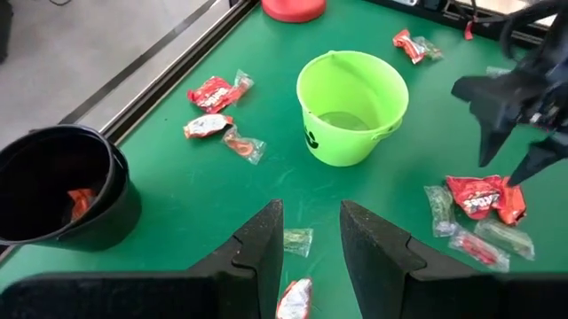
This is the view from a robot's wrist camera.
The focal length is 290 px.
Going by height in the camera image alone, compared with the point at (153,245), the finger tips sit higher.
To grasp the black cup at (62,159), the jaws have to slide left.
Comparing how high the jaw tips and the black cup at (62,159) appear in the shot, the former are lower.
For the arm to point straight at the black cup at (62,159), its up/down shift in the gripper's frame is 7.3 centimeters down.
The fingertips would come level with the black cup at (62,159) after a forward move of 26.6 centimeters.
